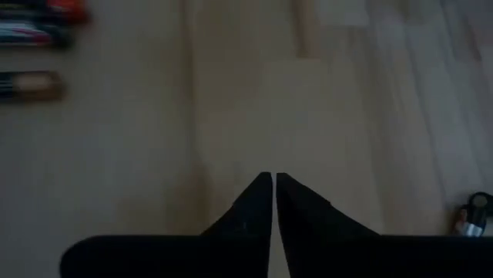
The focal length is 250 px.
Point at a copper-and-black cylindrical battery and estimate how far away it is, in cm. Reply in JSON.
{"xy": [29, 86], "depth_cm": 12.6}
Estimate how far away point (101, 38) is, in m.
0.15
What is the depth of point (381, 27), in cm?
19.0
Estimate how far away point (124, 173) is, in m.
0.14
